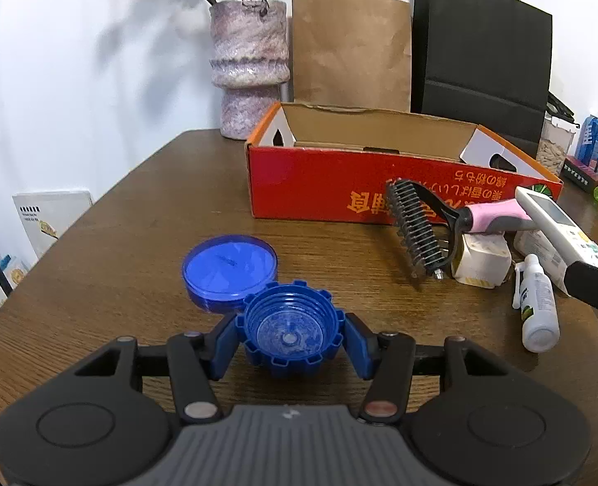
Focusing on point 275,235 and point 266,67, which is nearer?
point 275,235

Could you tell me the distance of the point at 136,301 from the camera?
19.3 cm

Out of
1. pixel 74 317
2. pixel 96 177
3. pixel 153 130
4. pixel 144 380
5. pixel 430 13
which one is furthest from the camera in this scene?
pixel 96 177

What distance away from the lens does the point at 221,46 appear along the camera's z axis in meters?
0.39

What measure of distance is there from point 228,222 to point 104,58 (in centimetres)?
58.6

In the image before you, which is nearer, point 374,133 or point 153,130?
point 374,133

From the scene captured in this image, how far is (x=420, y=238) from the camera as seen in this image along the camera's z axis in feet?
0.64

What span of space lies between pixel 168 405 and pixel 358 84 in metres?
0.50

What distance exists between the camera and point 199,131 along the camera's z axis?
1.785ft

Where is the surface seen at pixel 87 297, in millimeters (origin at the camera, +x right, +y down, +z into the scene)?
(-161, 41, 192)

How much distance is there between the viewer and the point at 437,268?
0.604 feet

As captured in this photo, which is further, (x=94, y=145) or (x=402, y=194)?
(x=94, y=145)

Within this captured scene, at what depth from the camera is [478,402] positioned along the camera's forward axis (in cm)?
5.5

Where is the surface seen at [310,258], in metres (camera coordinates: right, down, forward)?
(0.009, 0.012, 0.238)

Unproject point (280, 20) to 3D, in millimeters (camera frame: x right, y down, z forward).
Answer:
(-27, -345, 386)

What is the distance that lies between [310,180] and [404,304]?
126mm

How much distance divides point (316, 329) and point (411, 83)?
48.3 cm

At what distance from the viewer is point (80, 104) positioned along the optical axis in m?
0.56

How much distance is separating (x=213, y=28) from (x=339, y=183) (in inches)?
13.98

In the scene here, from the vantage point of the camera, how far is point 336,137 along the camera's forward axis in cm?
45.1

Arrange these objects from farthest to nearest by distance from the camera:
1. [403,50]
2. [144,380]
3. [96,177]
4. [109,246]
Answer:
[96,177] > [403,50] > [109,246] > [144,380]

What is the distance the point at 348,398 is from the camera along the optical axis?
14.3 cm

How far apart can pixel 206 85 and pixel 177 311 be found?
0.51 meters
